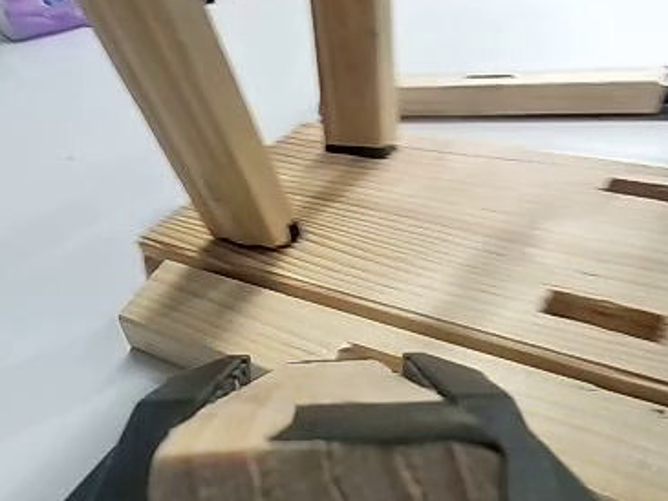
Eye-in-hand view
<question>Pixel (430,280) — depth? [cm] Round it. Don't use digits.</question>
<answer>Nineteen centimetres</answer>
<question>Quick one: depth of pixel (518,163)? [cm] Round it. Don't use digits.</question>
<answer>Twenty-five centimetres</answer>
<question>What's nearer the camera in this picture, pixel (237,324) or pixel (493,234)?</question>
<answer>Pixel (237,324)</answer>
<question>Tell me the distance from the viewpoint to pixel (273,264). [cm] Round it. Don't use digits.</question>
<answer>Twenty centimetres</answer>
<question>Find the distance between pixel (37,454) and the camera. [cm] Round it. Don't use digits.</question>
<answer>Sixteen centimetres</answer>
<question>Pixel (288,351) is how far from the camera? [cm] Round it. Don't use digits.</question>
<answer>Seventeen centimetres</answer>
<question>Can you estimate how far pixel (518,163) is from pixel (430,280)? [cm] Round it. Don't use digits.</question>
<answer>Nine centimetres</answer>
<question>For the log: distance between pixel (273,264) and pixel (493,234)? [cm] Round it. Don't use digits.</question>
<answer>Eight centimetres</answer>
